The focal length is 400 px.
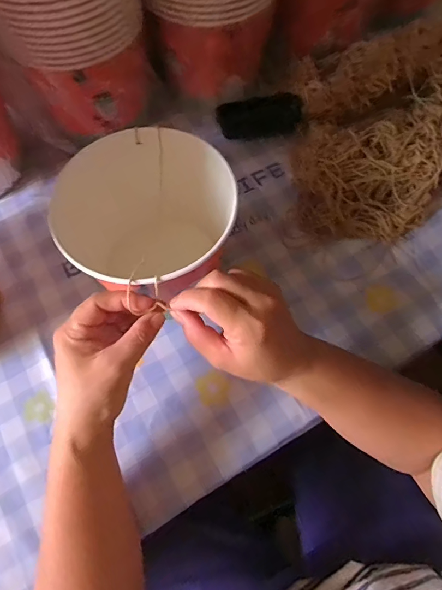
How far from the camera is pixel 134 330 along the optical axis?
0.318 m

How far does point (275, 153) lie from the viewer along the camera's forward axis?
553 millimetres

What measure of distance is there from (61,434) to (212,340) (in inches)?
5.43

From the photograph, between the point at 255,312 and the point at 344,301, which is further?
the point at 344,301

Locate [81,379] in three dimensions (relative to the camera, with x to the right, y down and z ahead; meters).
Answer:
(-0.107, 0.065, 0.309)

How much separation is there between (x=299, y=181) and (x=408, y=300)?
200 mm

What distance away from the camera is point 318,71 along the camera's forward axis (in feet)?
1.762

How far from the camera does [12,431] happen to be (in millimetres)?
410

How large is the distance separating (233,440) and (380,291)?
0.236m

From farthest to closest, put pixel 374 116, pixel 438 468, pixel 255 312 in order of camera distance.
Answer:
pixel 374 116 > pixel 438 468 > pixel 255 312

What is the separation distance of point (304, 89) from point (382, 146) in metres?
0.137

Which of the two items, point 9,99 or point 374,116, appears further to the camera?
point 374,116

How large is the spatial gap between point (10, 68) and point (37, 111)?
0.053 m

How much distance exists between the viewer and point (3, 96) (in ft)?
1.505

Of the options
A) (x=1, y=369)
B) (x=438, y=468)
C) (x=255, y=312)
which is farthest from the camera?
(x=1, y=369)

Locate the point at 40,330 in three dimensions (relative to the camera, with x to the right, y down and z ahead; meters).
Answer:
(-0.204, 0.040, 0.458)

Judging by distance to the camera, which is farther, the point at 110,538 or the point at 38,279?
the point at 38,279

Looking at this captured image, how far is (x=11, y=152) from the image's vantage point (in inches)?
19.96

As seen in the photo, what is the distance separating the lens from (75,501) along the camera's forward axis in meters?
0.307

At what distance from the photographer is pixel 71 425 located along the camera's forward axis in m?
0.312

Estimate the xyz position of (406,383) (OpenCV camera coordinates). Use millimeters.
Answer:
(178, 85, 386)

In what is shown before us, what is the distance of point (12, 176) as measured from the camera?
523mm

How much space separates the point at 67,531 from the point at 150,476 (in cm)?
10.1
